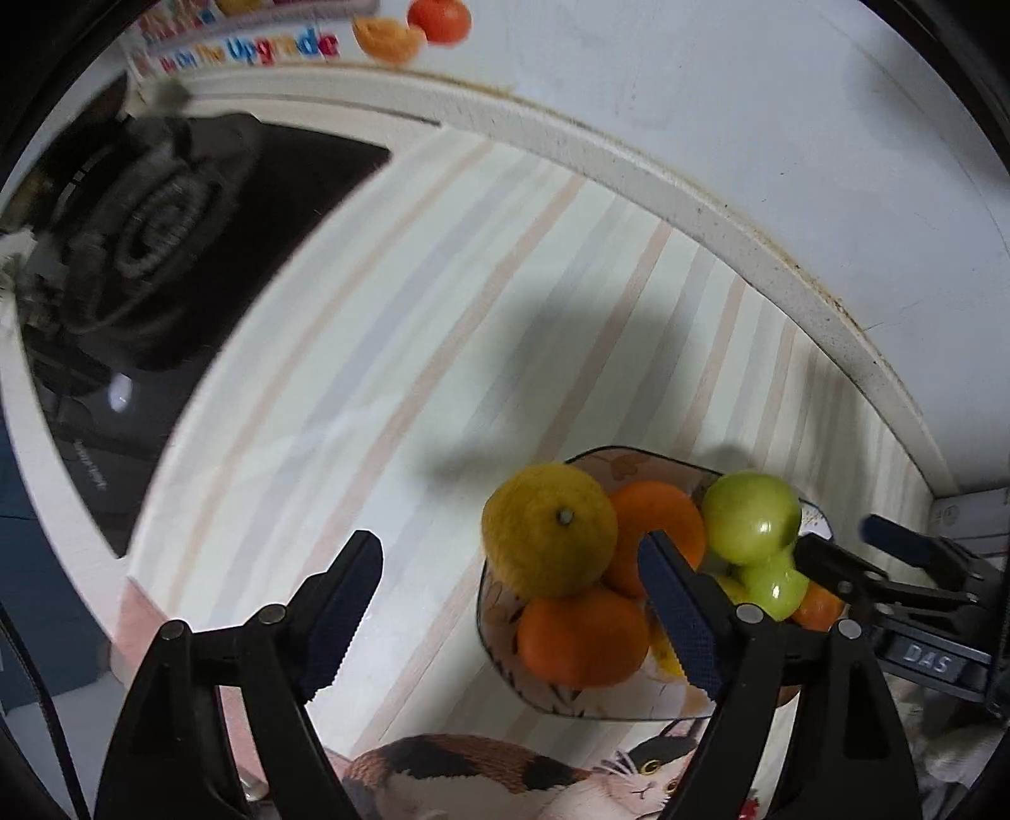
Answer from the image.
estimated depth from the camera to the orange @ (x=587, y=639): 14.6 cm
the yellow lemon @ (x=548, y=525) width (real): 5.4 cm
